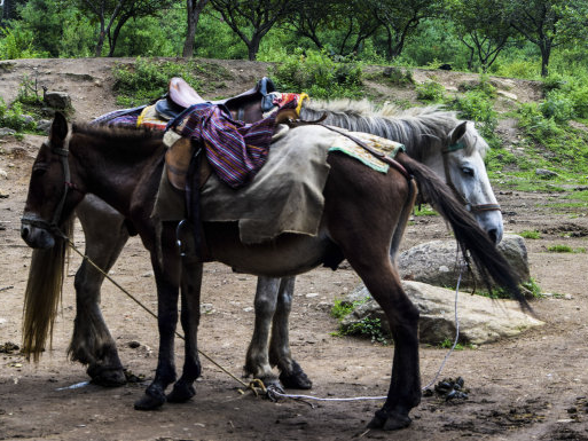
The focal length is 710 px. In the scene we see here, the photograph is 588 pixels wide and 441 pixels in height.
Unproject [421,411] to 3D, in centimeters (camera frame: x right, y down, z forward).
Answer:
(83, 125, 463)

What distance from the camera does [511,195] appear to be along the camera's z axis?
50.2 feet

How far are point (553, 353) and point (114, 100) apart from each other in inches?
657

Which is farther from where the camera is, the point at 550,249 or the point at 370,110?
the point at 550,249

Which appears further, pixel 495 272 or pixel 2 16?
pixel 2 16

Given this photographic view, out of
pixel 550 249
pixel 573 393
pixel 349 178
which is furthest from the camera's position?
pixel 550 249

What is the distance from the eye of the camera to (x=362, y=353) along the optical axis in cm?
629

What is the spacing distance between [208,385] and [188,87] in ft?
7.79

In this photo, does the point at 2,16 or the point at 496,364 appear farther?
the point at 2,16

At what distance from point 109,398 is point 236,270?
137 centimetres

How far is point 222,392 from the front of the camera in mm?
5170

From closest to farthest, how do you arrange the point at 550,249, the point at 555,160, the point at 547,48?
the point at 550,249, the point at 555,160, the point at 547,48

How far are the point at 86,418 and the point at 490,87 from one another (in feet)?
70.1

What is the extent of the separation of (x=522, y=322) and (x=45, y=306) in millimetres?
4342

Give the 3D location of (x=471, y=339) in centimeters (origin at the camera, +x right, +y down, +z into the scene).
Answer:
(159, 107, 639)

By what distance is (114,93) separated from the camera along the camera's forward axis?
20663mm

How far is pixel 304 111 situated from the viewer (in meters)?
5.22

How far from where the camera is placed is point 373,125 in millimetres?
5227

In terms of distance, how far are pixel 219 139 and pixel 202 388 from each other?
1940 mm

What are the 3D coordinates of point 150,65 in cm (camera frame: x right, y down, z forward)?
(-441, -476, 2161)

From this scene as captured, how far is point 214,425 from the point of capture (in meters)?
4.38

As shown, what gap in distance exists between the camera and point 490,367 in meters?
5.73

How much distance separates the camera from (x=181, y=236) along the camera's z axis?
454cm
